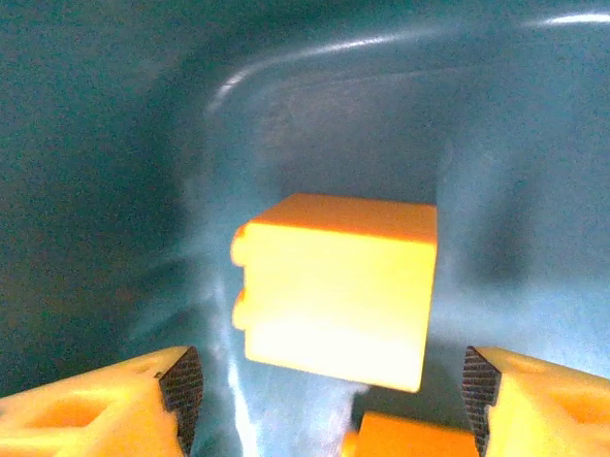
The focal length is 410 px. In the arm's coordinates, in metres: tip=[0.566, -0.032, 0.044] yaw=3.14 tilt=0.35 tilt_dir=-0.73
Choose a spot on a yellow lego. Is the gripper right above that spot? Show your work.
Yellow lego: at (333, 302)
Going straight down, the gripper lands at: (333, 367)
Gap right in the image ≈ 0.002 m
Gap up in the image ≈ 0.019 m
Image right, in the arm's axes = (cos(yaw), sin(yaw)) = (cos(3.14), sin(3.14)) = (-1.000, 0.002)
Image up, in the arm's axes = (-sin(yaw), cos(yaw)) = (-0.002, -1.000)
Move = gap right * image right + gap up * image up = 0.002 * (-1.000, 0.002) + 0.019 * (-0.002, -1.000) = (-0.002, -0.019) m
New position = tip + move = (0.566, -0.032) + (-0.002, -0.019) = (0.564, -0.051) m
Length of the move = sqrt((-0.002)^2 + (-0.019)^2) = 0.019 m
Lined up (within 0.02 m)? 0.019 < 0.02, so yes
